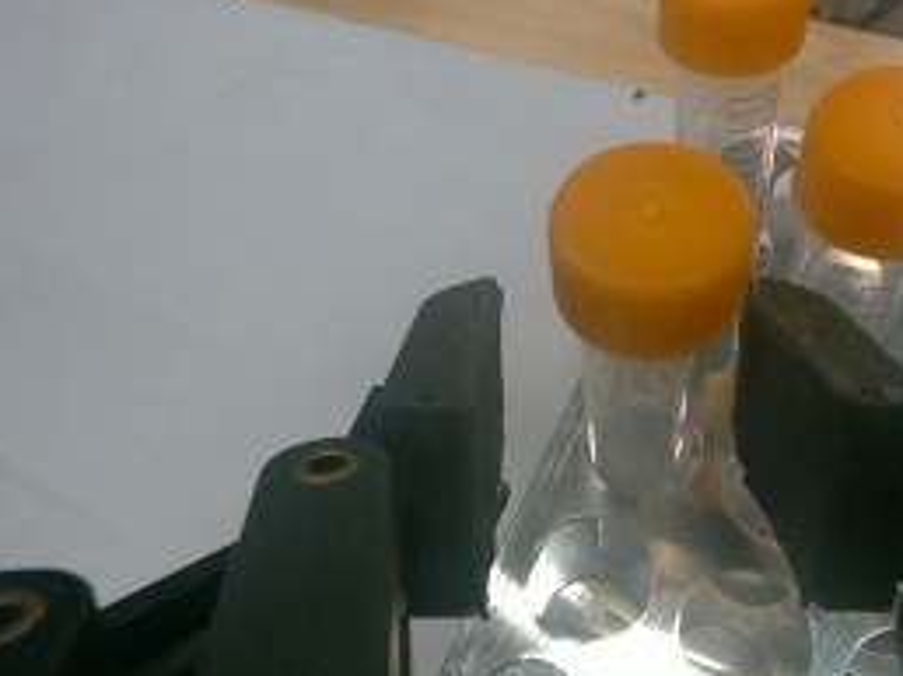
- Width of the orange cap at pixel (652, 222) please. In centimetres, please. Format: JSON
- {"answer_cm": 1.9}
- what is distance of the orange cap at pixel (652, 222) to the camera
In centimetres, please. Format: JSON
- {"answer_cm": 7.4}
